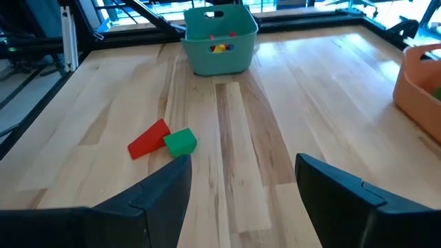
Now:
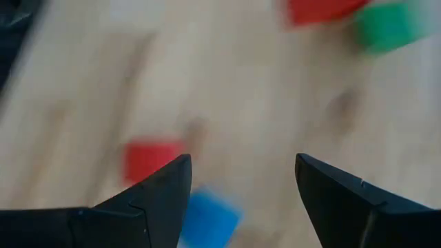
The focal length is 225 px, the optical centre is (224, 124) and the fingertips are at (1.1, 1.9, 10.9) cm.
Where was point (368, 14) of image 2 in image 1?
[166, 139]
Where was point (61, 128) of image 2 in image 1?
out of view
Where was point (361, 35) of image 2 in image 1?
[169, 151]
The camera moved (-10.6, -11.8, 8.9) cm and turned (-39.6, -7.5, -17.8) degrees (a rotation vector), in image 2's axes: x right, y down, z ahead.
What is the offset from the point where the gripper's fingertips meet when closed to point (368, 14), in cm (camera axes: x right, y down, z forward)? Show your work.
In image 1: (166, 139)
Lens distortion: small
Without the rotation = (166, 139) rotated by (39.6, 7.5, 17.8) degrees = (213, -54)
Parallax in x = 213 - 368 = -155 px
Pixels from centre = 213 - 224 = -11 px
Depth = (focal length × move right - pixels from centre × move ahead) / parallax = (225 × (-10.6) - (-11) × 8.9) / (-155) = (-2385 - (-97.9)) / (-155) = -2287.1 / (-155) = 14.8 cm
Right of the camera = (x - centre x) × depth / focal length = (368 - 224) × 14.8 / 225 = 9.5 cm
Down from the camera = (y - centre y) × depth / focal length = (14 - 124) × 14.8 / 225 = -7.2 cm
From the fingertips = (right, down, depth) - fingertips = (9.5, -7.2, 14.8) - (1.1, 1.9, 10.9) = (8.4, -9.1, 3.9) cm
If I closed now, would that point be between the fingertips? no
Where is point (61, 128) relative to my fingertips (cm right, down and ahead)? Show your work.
In image 1: out of view, so can't triangulate
Estimated depth ≈ 16.3 cm
Right of the camera ≈ -12.0 cm
Down from the camera ≈ 0.3 cm
From the fingertips = (right, down, depth) - fingertips = (-12.0, 0.3, 16.3) - (1.1, 1.9, 10.9) = (-13.1, -1.6, 5.4) cm
If I closed now, would that point be between the fingertips? no
